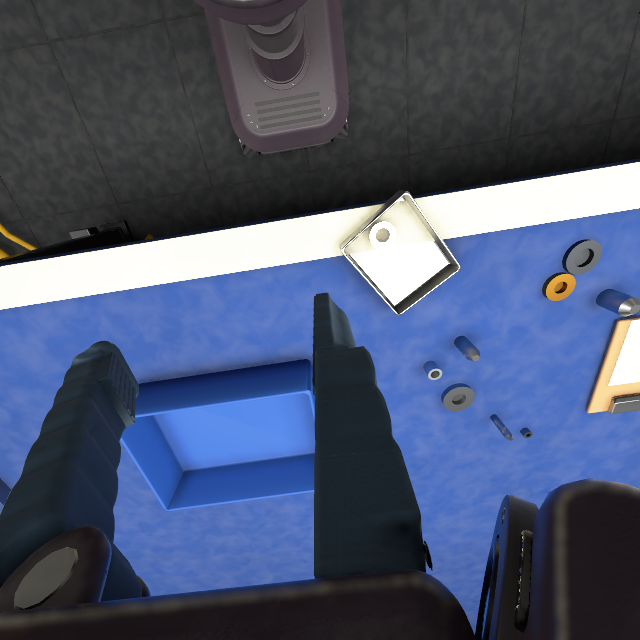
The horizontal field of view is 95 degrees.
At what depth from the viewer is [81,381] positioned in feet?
0.451

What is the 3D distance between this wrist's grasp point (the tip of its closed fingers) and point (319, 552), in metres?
0.145

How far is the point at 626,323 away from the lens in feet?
1.857

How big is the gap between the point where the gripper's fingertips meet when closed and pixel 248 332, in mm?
388

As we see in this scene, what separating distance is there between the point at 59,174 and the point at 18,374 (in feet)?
3.612

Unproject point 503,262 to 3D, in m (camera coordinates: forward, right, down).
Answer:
(0.515, 0.322, -0.101)

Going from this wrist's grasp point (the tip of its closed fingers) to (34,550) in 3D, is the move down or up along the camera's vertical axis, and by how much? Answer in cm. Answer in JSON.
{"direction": "down", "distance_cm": 5.8}

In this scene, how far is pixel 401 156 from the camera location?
1.255 metres

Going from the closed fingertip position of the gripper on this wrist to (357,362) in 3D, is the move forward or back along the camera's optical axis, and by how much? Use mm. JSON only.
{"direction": "back", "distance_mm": 86}

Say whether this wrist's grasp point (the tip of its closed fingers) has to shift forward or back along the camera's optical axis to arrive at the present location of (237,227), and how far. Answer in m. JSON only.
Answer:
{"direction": "forward", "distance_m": 0.277}

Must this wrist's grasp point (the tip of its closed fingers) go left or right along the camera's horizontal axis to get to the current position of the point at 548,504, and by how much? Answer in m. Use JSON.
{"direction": "right", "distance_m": 0.034}

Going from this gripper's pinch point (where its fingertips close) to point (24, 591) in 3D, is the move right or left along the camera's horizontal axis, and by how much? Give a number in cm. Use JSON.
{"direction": "left", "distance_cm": 6.2}

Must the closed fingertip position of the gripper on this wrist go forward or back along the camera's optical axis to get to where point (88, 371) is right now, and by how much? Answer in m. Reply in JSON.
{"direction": "back", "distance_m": 0.047}

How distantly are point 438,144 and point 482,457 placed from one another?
1.205 meters

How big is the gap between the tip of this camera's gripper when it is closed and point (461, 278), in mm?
424

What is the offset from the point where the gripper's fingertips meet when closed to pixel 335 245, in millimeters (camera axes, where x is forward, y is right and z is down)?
(291, 27, -123)

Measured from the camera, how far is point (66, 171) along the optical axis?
48.61 inches

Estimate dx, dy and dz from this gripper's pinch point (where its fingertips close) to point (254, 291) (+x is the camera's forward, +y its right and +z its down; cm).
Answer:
(32.7, -11.5, -5.0)

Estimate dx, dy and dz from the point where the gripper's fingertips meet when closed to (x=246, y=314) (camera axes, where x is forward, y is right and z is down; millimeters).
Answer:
(346, -134, -10)

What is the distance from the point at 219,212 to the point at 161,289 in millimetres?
938
